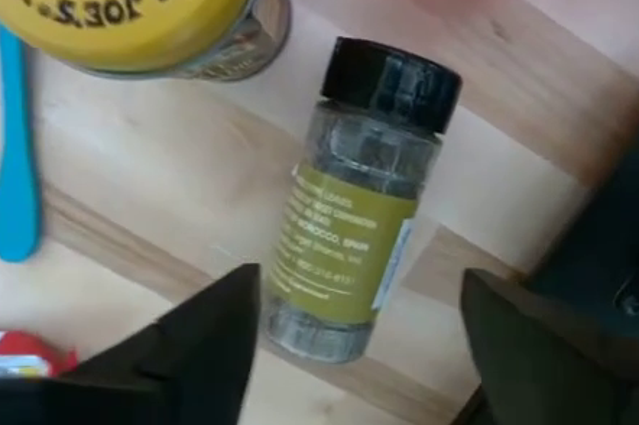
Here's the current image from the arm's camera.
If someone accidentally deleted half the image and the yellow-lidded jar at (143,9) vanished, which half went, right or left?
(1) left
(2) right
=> (1) left
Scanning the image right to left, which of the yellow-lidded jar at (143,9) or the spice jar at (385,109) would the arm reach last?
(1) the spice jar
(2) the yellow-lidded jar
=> (2) the yellow-lidded jar
